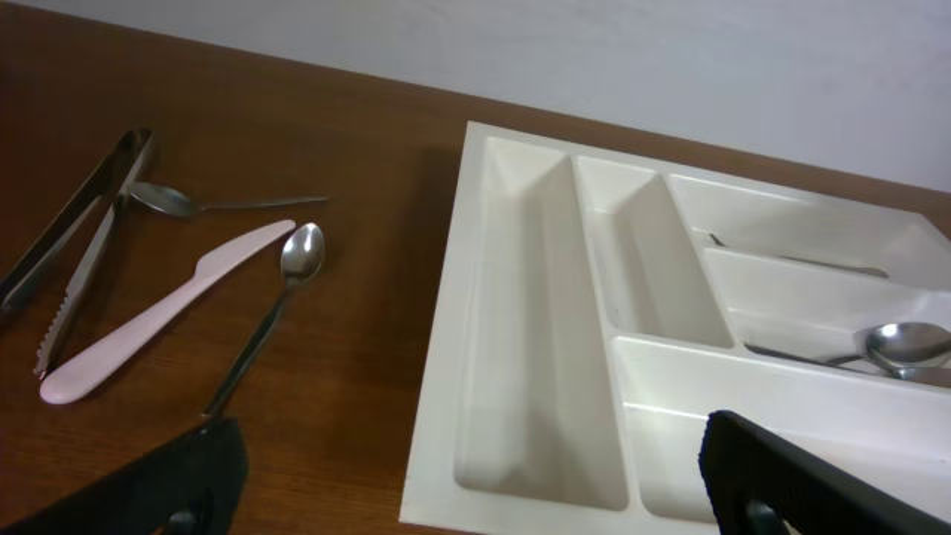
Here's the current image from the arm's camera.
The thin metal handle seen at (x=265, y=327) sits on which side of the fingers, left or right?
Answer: left
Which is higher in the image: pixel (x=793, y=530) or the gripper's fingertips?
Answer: the gripper's fingertips
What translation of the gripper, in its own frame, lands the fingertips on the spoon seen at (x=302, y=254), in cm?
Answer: 11.1 to the left; 5.5 down; 20.9 forward
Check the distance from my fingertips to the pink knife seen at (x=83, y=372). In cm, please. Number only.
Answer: 23.5
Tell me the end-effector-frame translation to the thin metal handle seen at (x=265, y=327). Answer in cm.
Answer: 12.2 to the left; 8.1 down; 16.4 forward
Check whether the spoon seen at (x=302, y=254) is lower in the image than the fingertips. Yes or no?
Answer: no
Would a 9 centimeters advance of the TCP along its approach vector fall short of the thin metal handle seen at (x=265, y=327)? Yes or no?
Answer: yes
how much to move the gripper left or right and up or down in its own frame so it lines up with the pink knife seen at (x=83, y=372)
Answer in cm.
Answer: 19.0 to the left; 7.5 down
